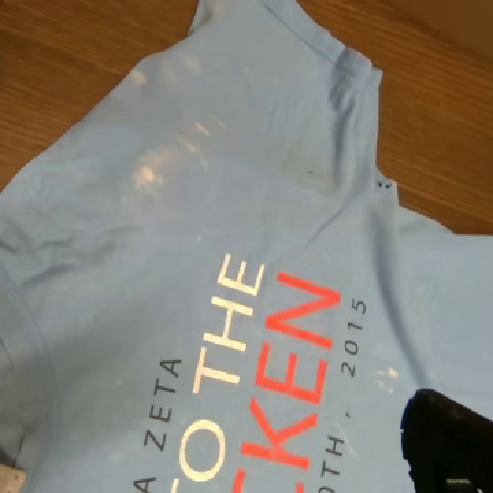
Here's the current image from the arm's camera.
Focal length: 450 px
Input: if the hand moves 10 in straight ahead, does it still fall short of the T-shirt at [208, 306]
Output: no
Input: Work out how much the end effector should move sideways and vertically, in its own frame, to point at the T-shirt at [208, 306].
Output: 0.4 in to the right, then 4.0 in down
